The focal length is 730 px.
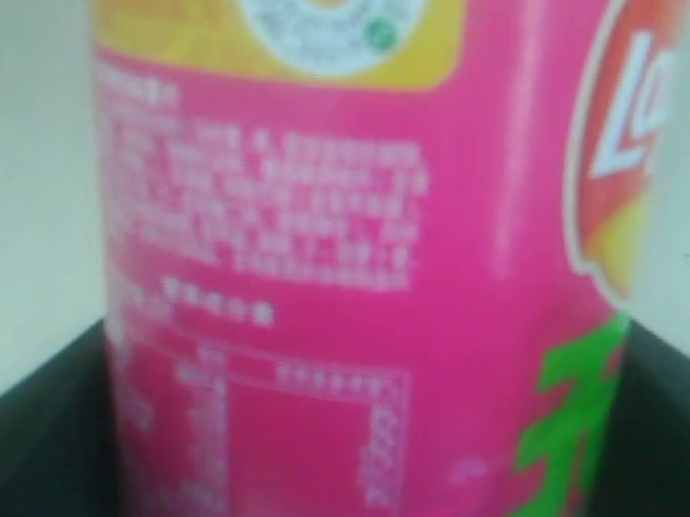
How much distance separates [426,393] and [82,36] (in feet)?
0.570

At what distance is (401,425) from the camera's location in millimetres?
83

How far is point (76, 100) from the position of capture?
0.219 m

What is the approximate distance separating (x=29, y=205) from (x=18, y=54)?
0.154ft

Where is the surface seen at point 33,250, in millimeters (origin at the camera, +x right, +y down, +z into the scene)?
(-101, -3, 239)

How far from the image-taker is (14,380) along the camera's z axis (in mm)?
261

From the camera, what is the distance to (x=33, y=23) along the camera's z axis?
0.211 meters

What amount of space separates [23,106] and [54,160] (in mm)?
18

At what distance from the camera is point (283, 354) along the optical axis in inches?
3.19

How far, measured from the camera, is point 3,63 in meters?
0.217

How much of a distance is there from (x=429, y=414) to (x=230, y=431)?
0.023 meters

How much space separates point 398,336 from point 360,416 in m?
0.010

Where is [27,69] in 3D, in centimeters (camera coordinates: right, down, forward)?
(-9.4, -5.6, 21.7)

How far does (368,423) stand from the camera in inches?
3.25

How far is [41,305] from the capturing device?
247mm

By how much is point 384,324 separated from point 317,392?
1.1 centimetres

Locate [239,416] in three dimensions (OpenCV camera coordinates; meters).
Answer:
(-0.012, 0.018, 0.086)

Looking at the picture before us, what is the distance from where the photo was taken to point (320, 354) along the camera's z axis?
8.0cm
